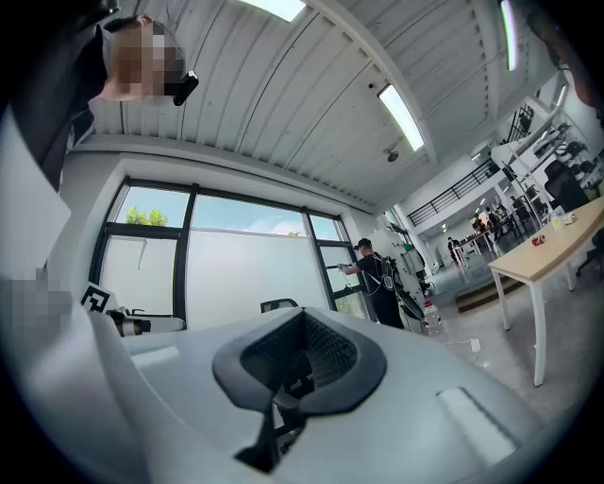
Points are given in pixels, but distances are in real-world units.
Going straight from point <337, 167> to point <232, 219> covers 5.9 ft.
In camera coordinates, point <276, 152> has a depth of 5.6 ft.
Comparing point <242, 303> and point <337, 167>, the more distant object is point <337, 167>.
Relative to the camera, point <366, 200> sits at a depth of 10.7 ft.
